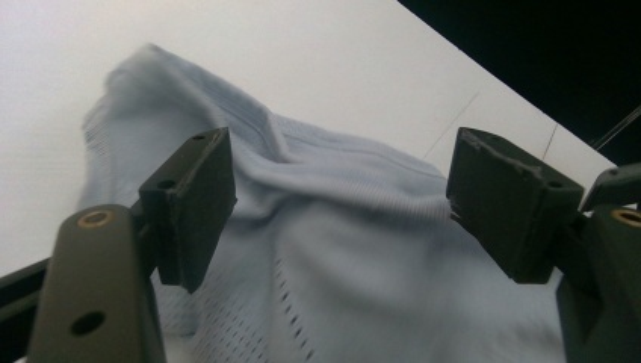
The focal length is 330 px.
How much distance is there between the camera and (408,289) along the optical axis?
0.655 ft

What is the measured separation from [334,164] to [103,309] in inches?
7.14

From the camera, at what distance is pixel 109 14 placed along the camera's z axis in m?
0.24

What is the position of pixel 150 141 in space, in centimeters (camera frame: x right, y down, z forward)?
(-10.1, -2.4, 19.5)

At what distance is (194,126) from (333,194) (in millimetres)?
97

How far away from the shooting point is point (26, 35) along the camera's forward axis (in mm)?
205

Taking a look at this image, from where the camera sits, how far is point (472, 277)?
21.8 cm

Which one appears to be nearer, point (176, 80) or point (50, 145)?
point (50, 145)

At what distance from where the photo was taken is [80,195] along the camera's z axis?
165 millimetres

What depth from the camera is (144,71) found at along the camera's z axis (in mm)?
206

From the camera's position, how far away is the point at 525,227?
8.0 centimetres

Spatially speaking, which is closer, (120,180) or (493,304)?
(120,180)

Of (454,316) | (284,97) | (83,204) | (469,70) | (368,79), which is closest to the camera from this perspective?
(83,204)

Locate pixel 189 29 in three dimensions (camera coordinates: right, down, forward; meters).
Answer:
(-0.104, -0.121, 0.259)

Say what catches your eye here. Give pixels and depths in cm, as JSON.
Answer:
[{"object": "cloth", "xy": [325, 250], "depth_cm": 19.3}]

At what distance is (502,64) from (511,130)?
0.63 meters

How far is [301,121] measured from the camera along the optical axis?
244 millimetres

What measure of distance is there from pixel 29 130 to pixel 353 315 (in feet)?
0.66
